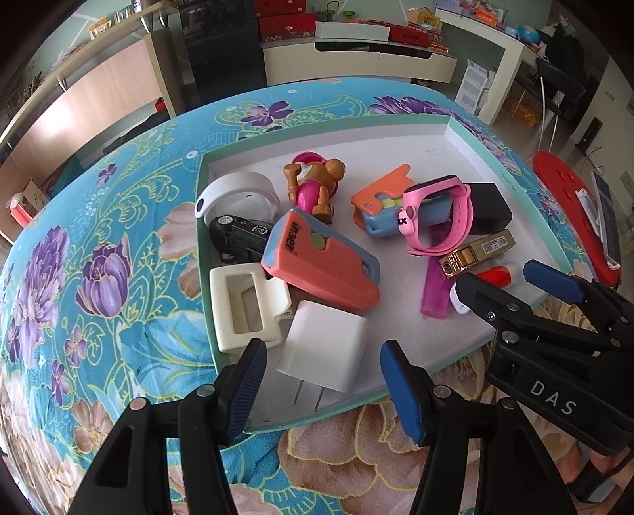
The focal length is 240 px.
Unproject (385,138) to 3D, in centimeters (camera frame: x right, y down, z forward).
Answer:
(7.1, -15.8, 23.2)

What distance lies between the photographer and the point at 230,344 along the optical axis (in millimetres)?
120

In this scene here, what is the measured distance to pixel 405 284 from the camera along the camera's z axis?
16.2 centimetres

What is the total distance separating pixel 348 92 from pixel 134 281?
13.99 inches

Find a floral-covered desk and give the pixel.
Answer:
(99,254)

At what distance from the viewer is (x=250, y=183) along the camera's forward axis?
14.9 centimetres

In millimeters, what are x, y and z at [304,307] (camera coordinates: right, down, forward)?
(-9, 15, 130)

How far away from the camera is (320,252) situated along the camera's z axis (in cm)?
12.3

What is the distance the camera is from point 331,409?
11.1cm

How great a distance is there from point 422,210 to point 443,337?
8.8 cm

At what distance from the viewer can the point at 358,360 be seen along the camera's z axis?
4.84 inches

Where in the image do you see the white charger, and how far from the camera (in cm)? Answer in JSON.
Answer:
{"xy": [323, 345], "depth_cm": 12.2}

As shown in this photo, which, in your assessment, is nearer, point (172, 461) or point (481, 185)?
point (172, 461)

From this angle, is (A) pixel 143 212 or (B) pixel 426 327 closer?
(B) pixel 426 327

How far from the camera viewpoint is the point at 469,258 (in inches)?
5.49

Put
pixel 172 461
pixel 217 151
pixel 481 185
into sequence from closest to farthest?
pixel 172 461, pixel 481 185, pixel 217 151

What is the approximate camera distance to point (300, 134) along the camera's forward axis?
20.7cm

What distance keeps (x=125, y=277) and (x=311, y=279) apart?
180 mm

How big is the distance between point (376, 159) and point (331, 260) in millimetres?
151

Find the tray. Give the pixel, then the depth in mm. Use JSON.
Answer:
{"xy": [403, 148], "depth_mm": 226}
